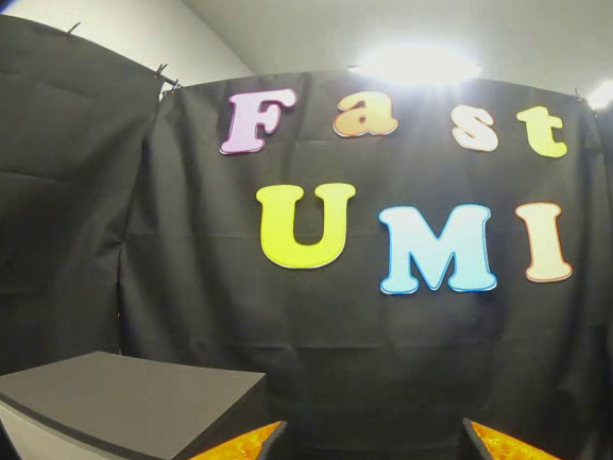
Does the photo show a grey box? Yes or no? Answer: yes
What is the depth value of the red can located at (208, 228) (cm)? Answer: The camera can't see the red can from here.
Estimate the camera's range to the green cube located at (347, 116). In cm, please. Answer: This photo doesn't show any green cube.
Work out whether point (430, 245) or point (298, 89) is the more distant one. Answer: point (298, 89)
